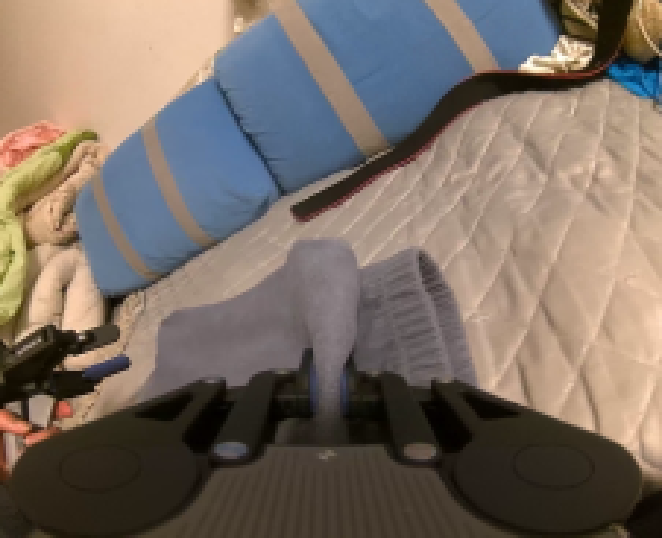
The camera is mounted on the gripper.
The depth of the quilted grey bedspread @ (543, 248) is 18.7 centimetres.
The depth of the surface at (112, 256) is 67.2 centimetres.
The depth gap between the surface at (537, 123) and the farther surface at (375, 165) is 16.6 centimetres.
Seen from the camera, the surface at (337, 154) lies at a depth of 50.2 centimetres.
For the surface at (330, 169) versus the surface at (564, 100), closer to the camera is the surface at (564, 100).
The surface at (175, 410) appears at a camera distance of 7.2 centimetres.
